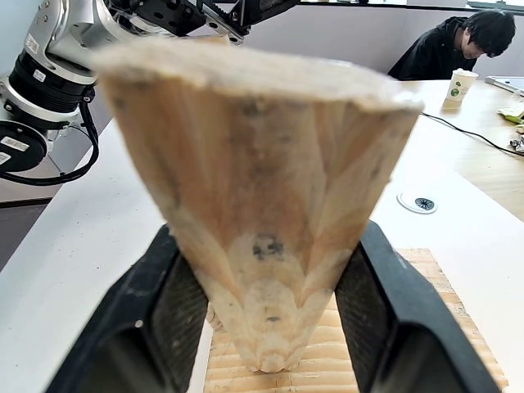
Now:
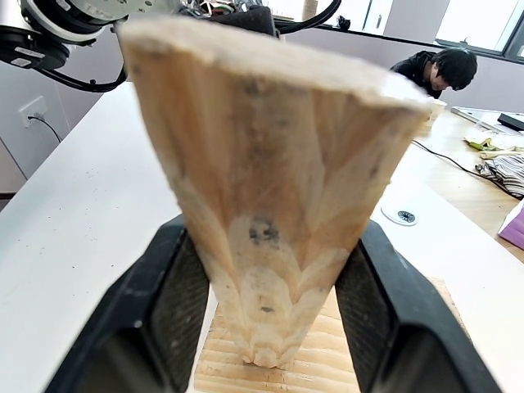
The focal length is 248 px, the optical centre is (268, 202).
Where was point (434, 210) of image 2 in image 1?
[457, 195]
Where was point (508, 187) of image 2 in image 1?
out of view
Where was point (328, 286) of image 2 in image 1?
on the gripper
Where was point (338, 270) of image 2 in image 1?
on the gripper
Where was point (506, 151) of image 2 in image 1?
out of view
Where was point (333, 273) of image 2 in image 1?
on the gripper
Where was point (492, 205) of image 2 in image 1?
out of view
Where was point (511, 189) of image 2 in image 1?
out of view
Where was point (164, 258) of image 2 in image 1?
on the gripper
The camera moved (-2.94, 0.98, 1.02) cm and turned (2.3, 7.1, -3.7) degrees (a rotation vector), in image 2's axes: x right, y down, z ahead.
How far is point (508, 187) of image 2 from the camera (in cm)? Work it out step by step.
Match in image 1: out of view, so can't triangulate
Depth by eye: about 51.9 cm
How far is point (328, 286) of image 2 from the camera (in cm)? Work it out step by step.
Match in image 1: it moves with the camera, so can't triangulate
Depth by eye: about 7.4 cm
